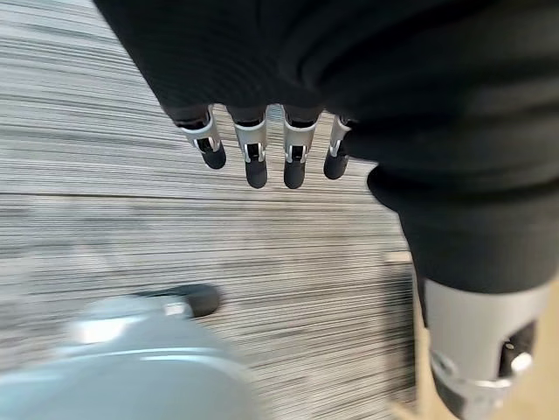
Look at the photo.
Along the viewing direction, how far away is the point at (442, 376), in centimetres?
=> 7.4
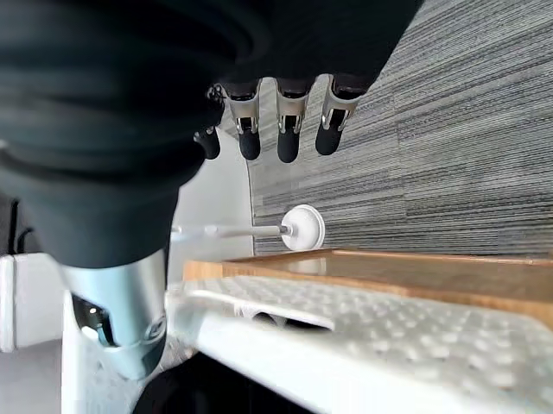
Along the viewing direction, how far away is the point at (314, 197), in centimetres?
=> 71.3
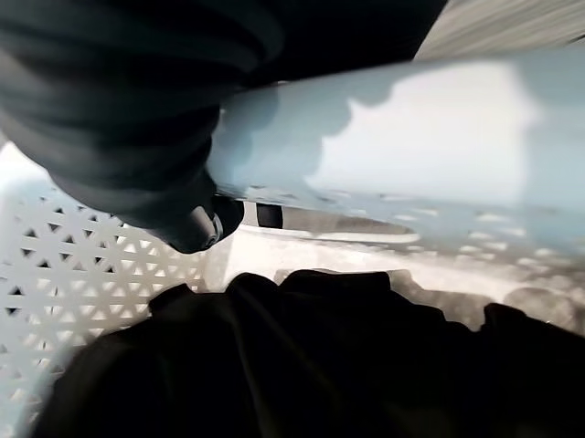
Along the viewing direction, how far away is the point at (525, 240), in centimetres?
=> 6.9
